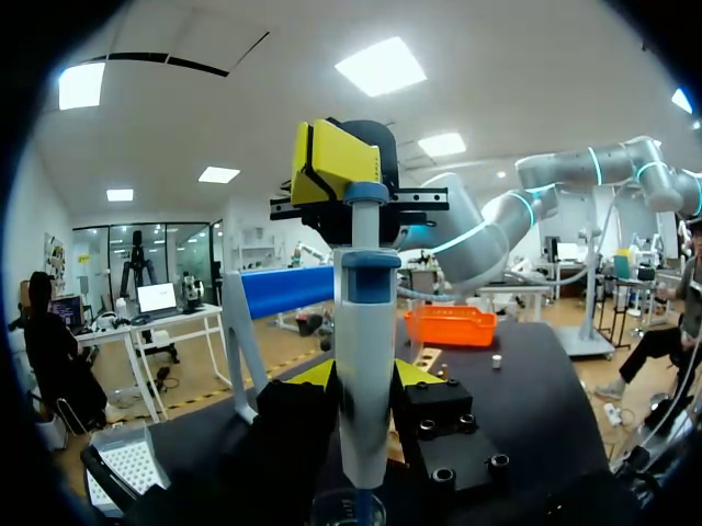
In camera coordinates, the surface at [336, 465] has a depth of 24 cm.
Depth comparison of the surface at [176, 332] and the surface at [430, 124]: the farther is the surface at [176, 332].
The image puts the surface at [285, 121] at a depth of 208 cm.
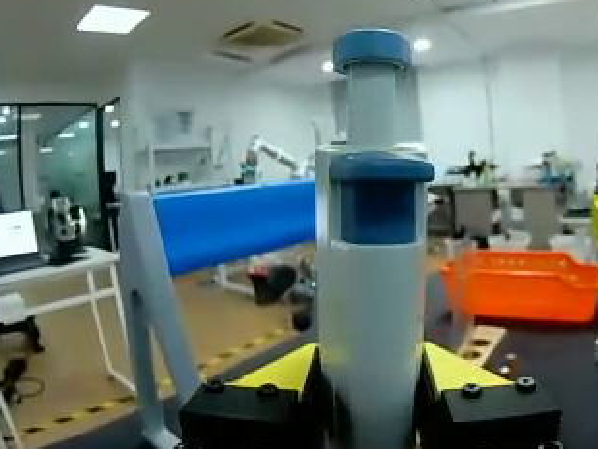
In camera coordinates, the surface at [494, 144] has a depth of 496 cm.
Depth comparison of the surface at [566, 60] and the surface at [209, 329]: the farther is the surface at [566, 60].
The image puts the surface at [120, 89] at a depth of 484 cm.
